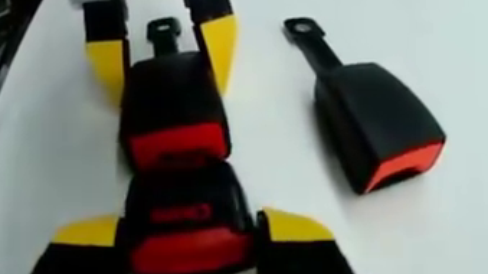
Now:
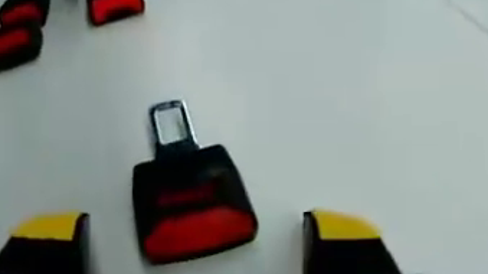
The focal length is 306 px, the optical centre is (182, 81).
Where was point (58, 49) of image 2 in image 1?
hidden
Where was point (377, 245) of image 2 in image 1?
on the gripper
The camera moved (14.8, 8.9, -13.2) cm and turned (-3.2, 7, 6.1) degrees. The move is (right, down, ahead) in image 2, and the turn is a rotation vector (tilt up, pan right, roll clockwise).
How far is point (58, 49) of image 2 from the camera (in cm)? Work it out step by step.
Same point in image 1: hidden, so can't triangulate
Depth ≈ 25.2 cm
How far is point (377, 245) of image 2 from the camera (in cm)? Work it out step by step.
Same point in image 1: it moves with the camera, so can't triangulate
Depth ≈ 6.8 cm
